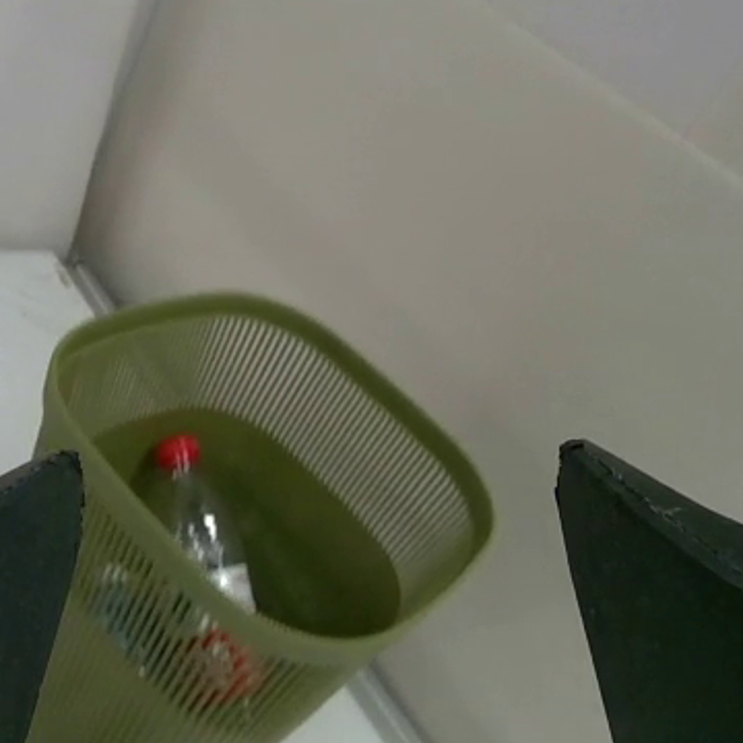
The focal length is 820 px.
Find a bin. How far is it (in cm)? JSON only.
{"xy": [360, 512], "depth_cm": 59.8}
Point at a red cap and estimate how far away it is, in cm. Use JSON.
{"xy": [176, 455], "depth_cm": 60.2}
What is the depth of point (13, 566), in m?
0.118
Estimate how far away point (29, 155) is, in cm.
94.6
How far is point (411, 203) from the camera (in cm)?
70.9
